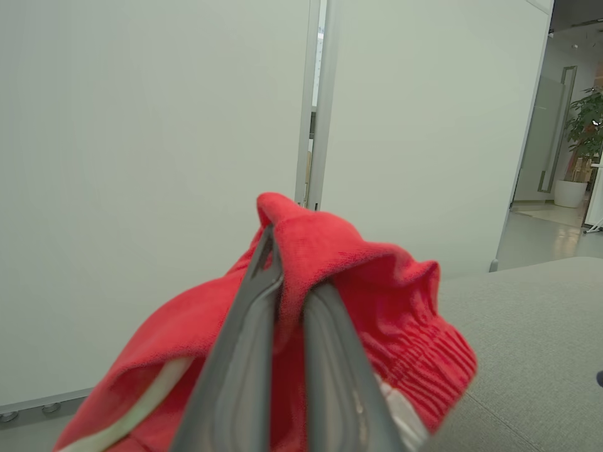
The distance between the lens and pixel (1,65) is 0.450 m.
Comparing how far pixel (406,220) and pixel (370,110) are from the camera, the nearer is pixel (370,110).
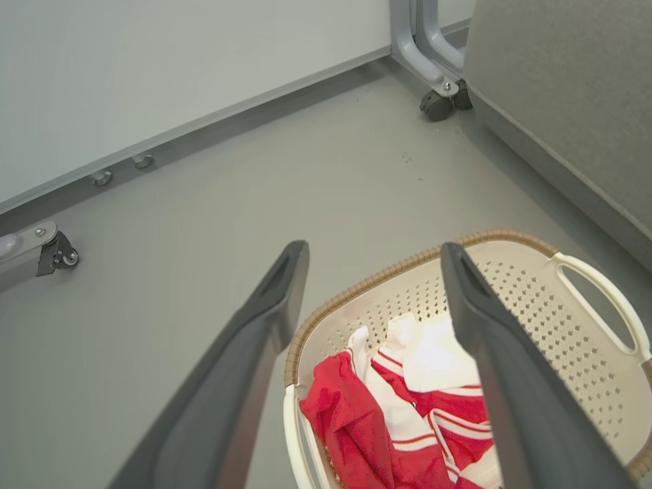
The distance between the lens and pixel (318,227) is 0.569 m.
Comparing how far pixel (134,180) and pixel (577,142) are from the camera, the nearer is pixel (577,142).
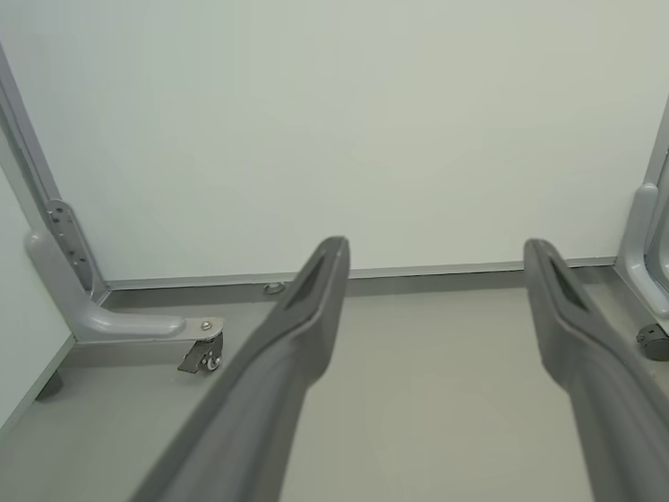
The distance between the lens and pixel (400,378) is 0.693 m.
Comparing how far pixel (191,307) and pixel (309,430) are from the camera, the nearer is pixel (309,430).
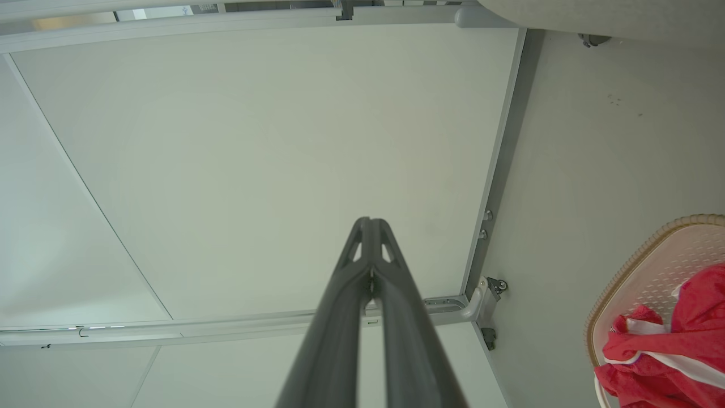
The distance between the lens and pixel (531,70) is 0.710 m.
Comparing how far pixel (92,289) and pixel (456,32) are from the camera, the nearer is pixel (456,32).
